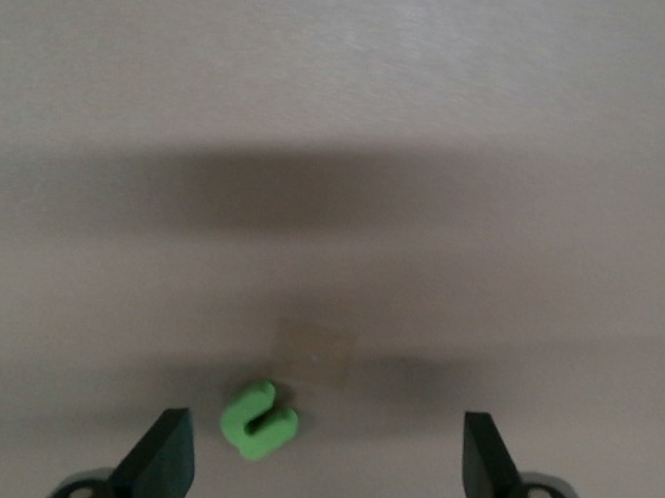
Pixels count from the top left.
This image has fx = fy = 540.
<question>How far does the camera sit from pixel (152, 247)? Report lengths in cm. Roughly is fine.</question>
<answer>20 centimeters</answer>
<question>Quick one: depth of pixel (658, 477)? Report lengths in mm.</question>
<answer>213 millimeters</answer>
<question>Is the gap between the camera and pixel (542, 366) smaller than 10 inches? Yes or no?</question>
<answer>Yes</answer>
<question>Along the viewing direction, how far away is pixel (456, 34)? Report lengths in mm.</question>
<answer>176 millimeters</answer>
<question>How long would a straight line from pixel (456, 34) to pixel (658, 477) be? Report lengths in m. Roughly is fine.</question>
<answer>0.19 meters</answer>
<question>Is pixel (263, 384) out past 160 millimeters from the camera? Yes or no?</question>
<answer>Yes</answer>
